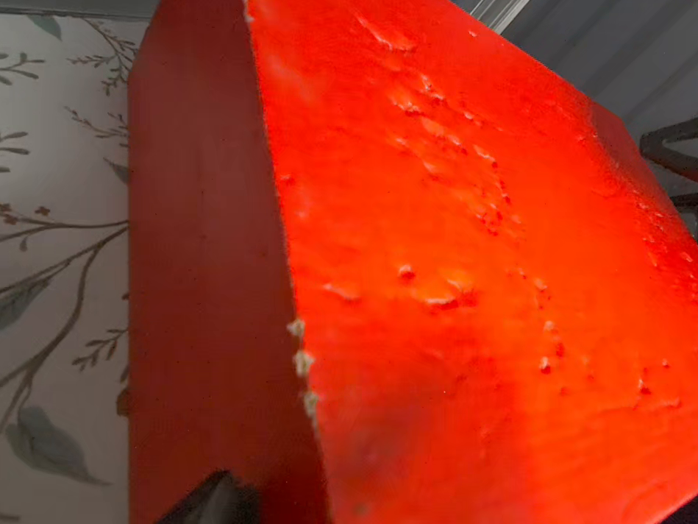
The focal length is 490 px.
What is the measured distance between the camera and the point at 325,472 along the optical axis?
9.3cm

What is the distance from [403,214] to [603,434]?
3.38 inches

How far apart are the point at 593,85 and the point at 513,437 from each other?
62.8 centimetres

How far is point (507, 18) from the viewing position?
2.137ft

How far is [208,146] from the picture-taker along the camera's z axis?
0.161m

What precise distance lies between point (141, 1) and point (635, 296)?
0.329 m

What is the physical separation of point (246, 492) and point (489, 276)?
0.265ft

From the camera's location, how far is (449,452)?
10.7 cm

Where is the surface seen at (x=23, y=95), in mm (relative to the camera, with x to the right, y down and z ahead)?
(-130, -68, 246)

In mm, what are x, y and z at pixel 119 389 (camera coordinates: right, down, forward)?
(-75, 40, 205)

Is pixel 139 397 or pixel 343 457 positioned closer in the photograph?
pixel 343 457

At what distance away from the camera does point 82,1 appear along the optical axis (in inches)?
12.31

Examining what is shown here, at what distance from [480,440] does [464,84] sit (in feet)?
0.493

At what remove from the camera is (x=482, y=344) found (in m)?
0.130

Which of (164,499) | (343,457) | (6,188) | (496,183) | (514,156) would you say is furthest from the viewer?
(6,188)

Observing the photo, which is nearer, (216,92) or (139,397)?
(216,92)

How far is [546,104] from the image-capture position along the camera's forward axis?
0.266 m

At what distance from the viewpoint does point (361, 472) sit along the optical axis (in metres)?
0.096

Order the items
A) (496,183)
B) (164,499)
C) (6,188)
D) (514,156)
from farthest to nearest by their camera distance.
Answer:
(6,188), (514,156), (496,183), (164,499)

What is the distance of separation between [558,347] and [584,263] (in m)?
0.058

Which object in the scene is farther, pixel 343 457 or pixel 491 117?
pixel 491 117

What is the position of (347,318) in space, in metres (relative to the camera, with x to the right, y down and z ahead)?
(0.001, 0.011, 0.112)

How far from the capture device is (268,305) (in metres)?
0.116
